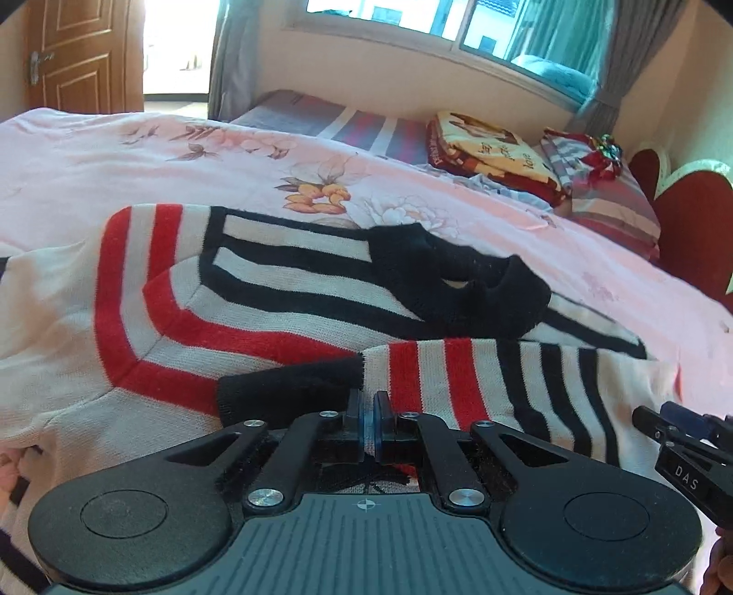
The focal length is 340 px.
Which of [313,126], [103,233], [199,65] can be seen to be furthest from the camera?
[199,65]

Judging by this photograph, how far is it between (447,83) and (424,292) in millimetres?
1641

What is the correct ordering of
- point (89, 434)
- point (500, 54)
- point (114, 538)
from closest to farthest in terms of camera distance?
point (114, 538)
point (89, 434)
point (500, 54)

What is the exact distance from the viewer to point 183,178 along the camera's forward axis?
0.894 feet

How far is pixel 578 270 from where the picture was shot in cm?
32.1

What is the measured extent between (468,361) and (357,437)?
111 millimetres

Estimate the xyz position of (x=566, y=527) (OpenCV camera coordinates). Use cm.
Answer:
(3.7, 3.9, 4.6)

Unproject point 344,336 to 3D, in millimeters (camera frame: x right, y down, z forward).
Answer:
(-13, 11, 189)

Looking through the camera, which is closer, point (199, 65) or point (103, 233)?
point (103, 233)

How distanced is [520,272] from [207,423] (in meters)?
0.255

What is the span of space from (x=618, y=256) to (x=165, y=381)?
20.43 inches

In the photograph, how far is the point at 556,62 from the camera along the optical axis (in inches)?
62.95

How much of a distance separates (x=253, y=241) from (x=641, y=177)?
6.450ft

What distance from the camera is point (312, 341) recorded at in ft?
0.593

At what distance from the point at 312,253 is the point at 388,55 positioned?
5.395 ft

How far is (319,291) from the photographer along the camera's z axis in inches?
8.18

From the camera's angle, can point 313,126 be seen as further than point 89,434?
Yes

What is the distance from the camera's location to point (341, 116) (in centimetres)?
134.3

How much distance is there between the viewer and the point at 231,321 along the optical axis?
0.177 metres

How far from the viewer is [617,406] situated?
0.635 ft

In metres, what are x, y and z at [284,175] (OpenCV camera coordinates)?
(-0.080, -0.136, 0.303)

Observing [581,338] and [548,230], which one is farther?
[548,230]

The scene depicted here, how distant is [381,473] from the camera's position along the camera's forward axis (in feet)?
0.447
